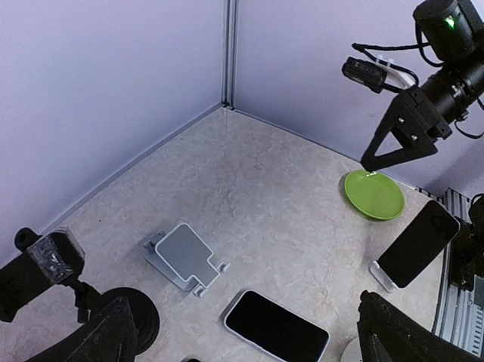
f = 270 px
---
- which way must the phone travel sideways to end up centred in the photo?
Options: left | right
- left
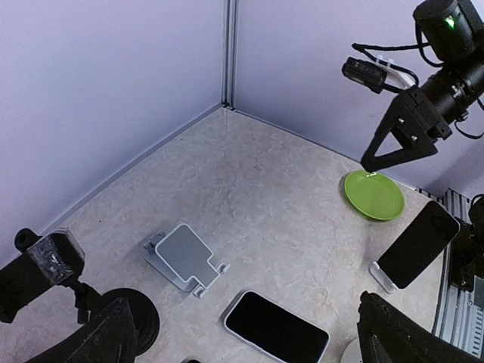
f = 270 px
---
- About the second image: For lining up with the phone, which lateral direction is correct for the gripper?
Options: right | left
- right
